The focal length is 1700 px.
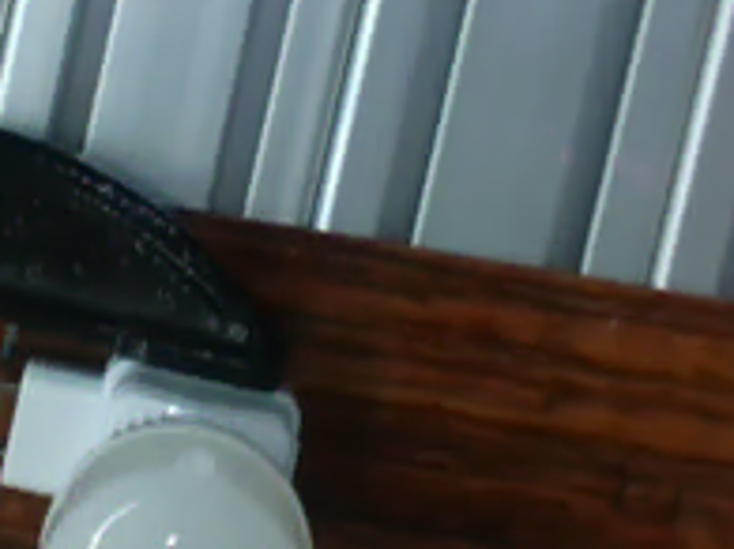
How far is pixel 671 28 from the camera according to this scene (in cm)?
39.8

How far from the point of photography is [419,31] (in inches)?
15.42

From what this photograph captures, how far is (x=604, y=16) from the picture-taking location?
39.6cm

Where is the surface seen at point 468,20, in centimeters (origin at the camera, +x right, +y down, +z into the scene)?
(2.3, -5.8, 39.2)

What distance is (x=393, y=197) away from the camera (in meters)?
0.396

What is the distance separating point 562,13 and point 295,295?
3.52 inches

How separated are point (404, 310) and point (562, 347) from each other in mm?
37

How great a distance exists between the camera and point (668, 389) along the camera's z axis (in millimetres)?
407

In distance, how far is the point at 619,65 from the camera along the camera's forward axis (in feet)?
1.305

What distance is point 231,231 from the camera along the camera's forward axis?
39.1cm

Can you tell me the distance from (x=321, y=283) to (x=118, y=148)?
57 mm

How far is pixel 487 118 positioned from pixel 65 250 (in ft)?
0.334

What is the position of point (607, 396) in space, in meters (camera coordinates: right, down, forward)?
(0.055, 0.028, 0.406)

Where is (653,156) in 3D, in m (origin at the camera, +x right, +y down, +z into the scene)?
(0.066, -0.028, 0.401)

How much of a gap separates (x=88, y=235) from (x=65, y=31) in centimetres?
4.9

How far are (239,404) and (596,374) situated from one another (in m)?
0.087

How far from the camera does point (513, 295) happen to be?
401 mm

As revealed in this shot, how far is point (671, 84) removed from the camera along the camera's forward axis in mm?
399
